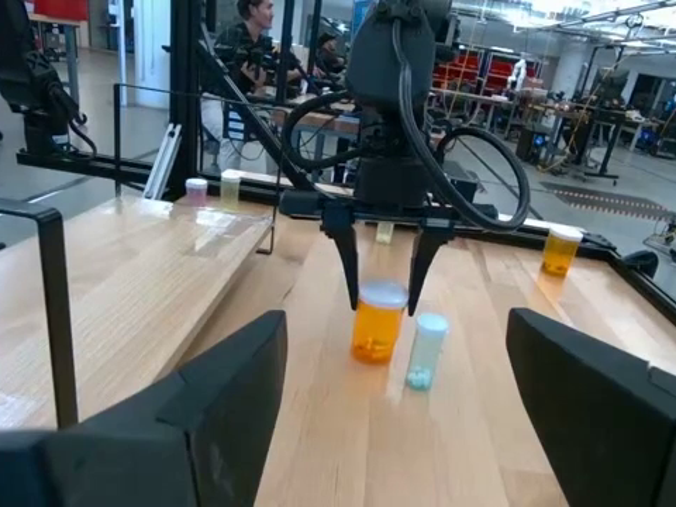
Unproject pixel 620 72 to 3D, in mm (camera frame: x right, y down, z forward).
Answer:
(2697, -1729, 4144)

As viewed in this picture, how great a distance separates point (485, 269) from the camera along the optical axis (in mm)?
644

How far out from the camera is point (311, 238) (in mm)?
661

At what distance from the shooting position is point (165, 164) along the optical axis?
723mm

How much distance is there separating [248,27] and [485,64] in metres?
2.54

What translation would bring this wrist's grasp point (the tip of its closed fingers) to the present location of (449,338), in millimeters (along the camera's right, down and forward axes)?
(98, 69, 352)

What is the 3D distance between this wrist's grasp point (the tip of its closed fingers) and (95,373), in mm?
249

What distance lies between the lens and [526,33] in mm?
4156

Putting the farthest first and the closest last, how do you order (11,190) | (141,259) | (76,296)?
(11,190) > (141,259) > (76,296)

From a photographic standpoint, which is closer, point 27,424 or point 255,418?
point 255,418

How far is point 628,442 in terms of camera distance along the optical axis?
65 millimetres

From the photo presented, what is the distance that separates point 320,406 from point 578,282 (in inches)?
18.80

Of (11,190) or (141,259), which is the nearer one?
(141,259)

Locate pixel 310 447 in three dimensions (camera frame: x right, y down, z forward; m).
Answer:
(-0.018, 0.132, 0.311)

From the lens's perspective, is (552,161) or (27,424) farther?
(552,161)

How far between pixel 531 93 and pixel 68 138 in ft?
14.45

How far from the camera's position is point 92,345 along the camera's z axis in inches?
12.19

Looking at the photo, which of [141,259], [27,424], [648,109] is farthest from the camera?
[648,109]

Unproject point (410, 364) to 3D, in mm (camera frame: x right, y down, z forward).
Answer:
(62, 94, 386)

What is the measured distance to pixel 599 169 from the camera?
4437 millimetres

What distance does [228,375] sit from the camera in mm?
71

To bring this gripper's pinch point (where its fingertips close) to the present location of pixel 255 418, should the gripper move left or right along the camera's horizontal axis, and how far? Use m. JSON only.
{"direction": "left", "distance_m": 0.031}

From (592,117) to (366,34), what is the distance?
15.954 feet

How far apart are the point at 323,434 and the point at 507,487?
0.426ft

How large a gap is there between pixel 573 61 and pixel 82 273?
4907mm

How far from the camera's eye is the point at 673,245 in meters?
3.72

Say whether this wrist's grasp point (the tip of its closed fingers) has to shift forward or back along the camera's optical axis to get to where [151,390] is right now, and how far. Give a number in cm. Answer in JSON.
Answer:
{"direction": "back", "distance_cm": 4.2}
